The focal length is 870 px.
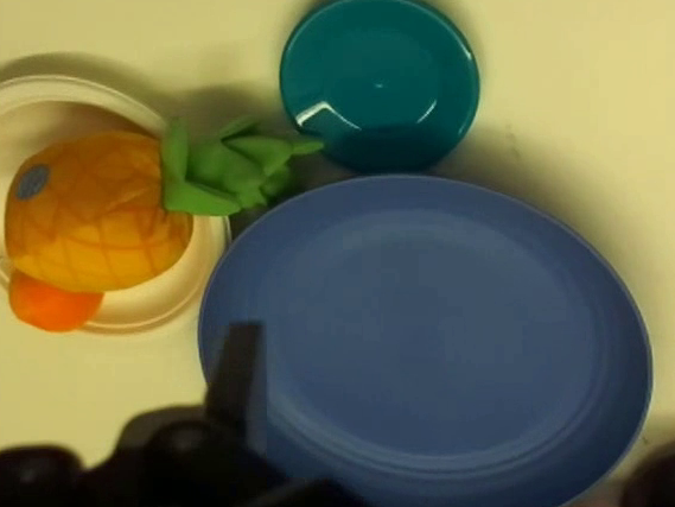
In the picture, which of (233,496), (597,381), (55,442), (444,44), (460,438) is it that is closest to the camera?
(233,496)

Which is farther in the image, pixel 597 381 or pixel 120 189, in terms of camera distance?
pixel 597 381

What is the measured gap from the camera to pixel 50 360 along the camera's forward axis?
59.0cm

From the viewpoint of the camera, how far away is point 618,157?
43.8 centimetres

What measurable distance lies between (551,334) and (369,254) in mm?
113

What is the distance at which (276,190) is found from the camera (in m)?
0.46

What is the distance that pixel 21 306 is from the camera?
20.02 inches

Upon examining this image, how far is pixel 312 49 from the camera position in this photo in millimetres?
428

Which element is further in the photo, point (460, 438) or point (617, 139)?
point (460, 438)

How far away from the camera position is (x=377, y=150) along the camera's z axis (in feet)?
1.49

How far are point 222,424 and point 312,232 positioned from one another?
1.195 feet

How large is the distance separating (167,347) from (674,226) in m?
0.31

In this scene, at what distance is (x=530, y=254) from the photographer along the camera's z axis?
18.63 inches

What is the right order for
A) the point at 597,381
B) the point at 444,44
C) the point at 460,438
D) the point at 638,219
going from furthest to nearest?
the point at 460,438, the point at 597,381, the point at 638,219, the point at 444,44

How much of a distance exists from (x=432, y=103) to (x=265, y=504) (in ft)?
1.17

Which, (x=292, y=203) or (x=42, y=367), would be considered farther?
(x=42, y=367)

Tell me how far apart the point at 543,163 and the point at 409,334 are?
0.13 meters

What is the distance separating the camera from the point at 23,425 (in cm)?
63.3

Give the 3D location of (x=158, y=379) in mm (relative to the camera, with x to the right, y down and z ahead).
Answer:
(-119, 84, 579)

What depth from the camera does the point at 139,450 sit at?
0.377ft

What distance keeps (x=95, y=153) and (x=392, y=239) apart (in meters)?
0.17

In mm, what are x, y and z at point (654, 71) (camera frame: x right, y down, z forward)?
(149, -86, 411)

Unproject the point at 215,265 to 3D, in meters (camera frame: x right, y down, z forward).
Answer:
(-0.072, 0.007, 0.510)
